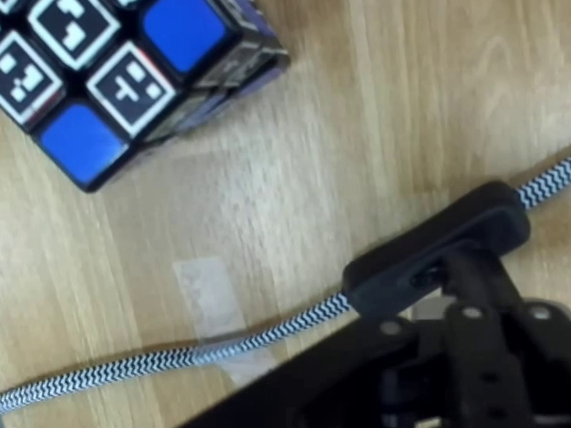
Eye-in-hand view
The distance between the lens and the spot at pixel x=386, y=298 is 6.8 inches.
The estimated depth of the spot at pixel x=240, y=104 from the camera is 7.1 inches.
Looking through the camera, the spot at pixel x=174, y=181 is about 7.6 inches away.
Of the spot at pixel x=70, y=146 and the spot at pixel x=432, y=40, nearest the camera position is the spot at pixel x=70, y=146.
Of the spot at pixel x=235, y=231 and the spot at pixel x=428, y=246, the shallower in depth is the spot at pixel x=428, y=246.
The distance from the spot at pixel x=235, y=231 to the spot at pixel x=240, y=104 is 1.6 inches.
